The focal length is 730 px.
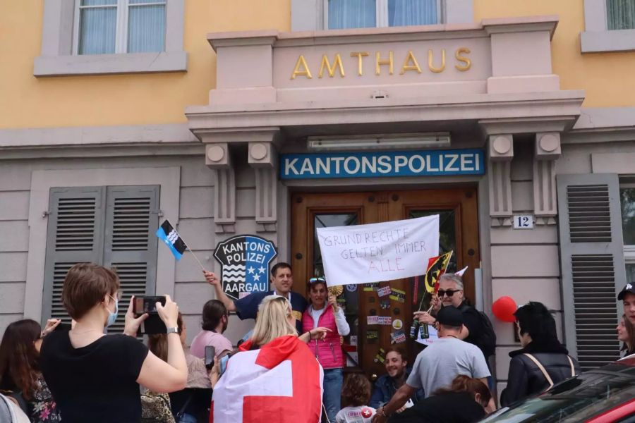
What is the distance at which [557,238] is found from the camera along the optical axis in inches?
294

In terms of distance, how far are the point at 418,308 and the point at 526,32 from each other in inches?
122

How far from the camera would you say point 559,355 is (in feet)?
17.1

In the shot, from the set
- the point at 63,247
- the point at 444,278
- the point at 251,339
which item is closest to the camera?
the point at 251,339

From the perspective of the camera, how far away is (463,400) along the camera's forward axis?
443cm

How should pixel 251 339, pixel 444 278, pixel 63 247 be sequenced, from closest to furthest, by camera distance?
pixel 251 339 < pixel 444 278 < pixel 63 247

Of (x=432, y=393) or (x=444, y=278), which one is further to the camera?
(x=444, y=278)

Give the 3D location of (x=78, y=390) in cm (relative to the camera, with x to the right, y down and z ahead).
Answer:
(-110, 83, 337)

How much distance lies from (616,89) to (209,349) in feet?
16.6

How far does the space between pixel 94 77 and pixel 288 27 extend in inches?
91.6

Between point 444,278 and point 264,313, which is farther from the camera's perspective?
point 444,278

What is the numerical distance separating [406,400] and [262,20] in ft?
15.6

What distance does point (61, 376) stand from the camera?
134 inches

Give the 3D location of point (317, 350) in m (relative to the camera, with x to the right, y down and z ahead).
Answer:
(0.00, 1.35, 7.09)

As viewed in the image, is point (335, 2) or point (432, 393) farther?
point (335, 2)

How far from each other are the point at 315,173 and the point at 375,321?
1711mm

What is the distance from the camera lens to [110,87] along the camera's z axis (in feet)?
27.5

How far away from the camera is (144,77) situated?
8359 millimetres

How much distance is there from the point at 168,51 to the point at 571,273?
5040 millimetres

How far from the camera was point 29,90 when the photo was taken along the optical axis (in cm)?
852

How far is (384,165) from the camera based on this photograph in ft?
25.6

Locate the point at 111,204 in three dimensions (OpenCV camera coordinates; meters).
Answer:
(-2.32, -0.08, 8.20)

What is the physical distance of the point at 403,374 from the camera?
7004 mm
